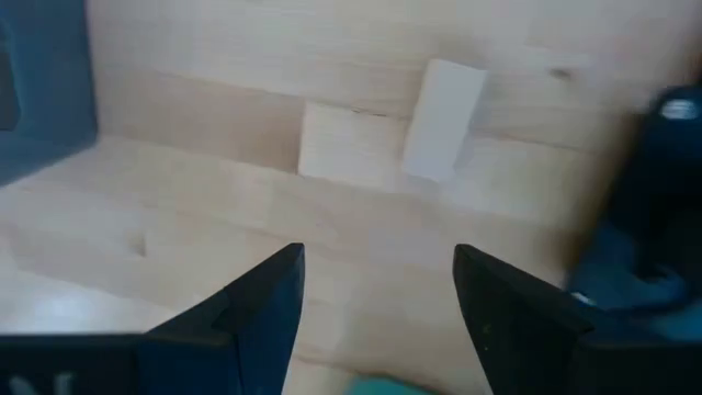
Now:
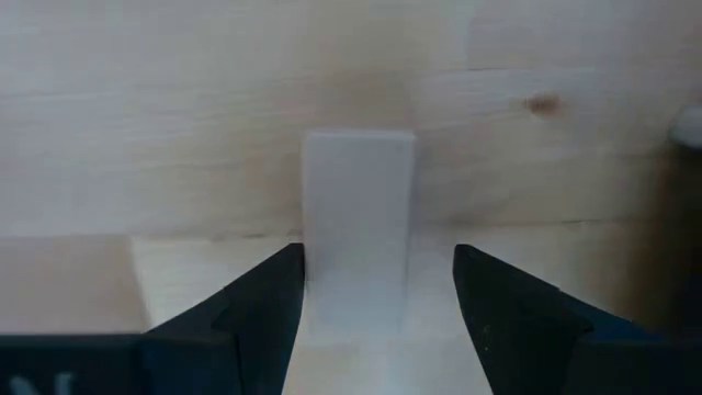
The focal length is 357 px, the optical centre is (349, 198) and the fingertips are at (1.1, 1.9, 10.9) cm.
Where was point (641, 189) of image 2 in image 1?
[608, 136]
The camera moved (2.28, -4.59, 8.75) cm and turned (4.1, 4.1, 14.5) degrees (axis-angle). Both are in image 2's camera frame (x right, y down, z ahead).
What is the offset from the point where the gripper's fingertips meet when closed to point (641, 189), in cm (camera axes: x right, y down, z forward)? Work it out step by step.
Match in image 1: (608, 136)
Lens distortion: small
Corrected for the turn = (608, 136) rotated by (-4.1, -4.1, -14.5) degrees = (549, 108)
Parallax in x = 549 - 641 = -92 px
Pixels from centre = 549 - 349 = 200 px
Depth = (focal length · move right - pixels from centre · move ahead) / parallax = (357 · 2.28 - 200 · 8.75) / (-92) = (813.96 - 1750) / (-92) = -936.04 / (-92) = 10.2 cm
Right of the camera ≈ 8.5 cm
Down from the camera ≈ -0.3 cm
Offset = (right, down, depth) - fingertips = (8.5, -0.3, 10.2) - (1.1, 1.9, 10.9) = (7.4, -2.2, -0.7) cm
Between the fingers? no
